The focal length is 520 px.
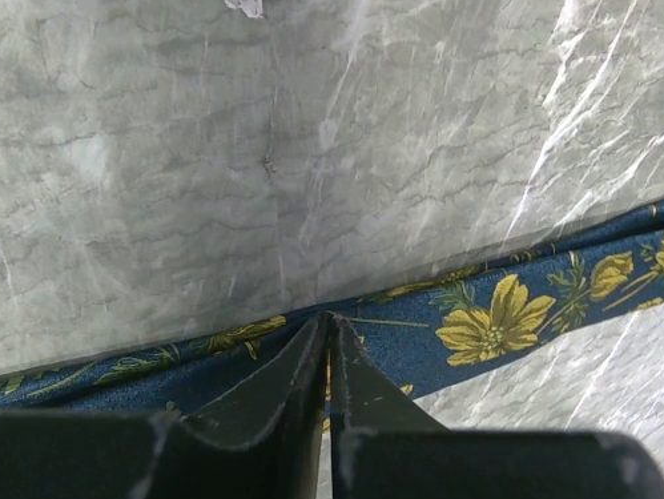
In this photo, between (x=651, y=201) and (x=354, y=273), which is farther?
(x=651, y=201)

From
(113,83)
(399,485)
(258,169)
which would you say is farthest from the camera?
(258,169)

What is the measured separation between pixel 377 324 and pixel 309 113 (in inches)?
2.55

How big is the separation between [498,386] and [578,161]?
9.5 centimetres

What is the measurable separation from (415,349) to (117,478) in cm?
14.0

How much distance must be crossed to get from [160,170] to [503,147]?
99 millimetres

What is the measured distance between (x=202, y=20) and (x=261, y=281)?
0.064m

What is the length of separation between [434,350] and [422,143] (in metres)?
0.067

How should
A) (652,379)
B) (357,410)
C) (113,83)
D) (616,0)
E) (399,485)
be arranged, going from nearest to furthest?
(399,485) < (357,410) < (113,83) < (616,0) < (652,379)

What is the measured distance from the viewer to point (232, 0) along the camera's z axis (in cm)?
10.9

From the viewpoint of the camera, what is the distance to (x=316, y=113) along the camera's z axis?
0.127m

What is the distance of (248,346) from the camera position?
143 millimetres

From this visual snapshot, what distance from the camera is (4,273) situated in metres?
0.112

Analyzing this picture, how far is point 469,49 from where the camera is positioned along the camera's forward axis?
5.42 inches

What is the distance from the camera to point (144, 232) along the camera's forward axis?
12.1cm

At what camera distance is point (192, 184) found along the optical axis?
12.2 cm

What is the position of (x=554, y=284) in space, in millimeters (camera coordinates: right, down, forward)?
(78, 12, 179)

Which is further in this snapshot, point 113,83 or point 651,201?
point 651,201

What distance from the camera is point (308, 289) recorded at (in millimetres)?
148

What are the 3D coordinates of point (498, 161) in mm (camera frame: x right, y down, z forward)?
(51, -27, 159)

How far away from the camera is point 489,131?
0.152m

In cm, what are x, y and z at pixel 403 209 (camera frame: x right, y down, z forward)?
(2.1, -1.1, 15.1)

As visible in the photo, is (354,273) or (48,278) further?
(354,273)
